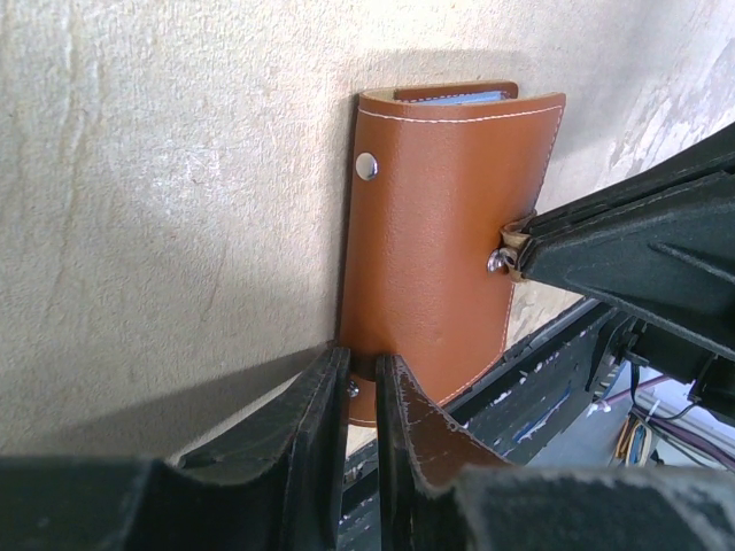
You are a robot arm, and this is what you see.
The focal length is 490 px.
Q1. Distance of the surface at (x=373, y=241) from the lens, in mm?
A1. 133 mm

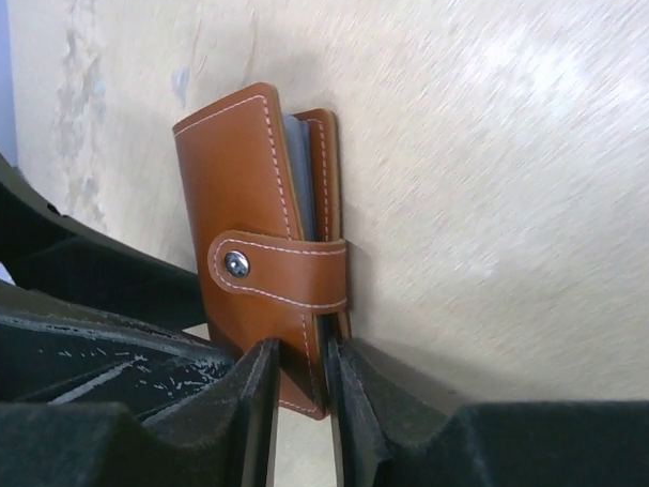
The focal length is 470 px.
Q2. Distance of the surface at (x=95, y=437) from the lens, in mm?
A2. 34 mm

